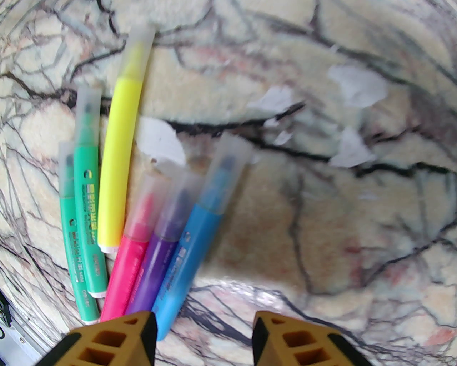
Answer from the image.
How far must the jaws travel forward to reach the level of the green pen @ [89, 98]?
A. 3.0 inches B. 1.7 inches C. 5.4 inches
A.
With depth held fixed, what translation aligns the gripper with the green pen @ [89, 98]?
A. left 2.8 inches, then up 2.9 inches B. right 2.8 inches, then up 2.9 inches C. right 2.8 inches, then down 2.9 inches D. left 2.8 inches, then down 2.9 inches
A.
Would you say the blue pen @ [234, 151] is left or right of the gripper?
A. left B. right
B.
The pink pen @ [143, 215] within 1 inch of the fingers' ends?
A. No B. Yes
A.
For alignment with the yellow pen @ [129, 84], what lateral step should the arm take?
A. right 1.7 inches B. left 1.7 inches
B.
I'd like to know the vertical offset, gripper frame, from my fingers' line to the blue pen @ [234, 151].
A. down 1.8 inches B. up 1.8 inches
B.
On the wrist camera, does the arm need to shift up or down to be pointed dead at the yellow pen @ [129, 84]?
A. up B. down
A.
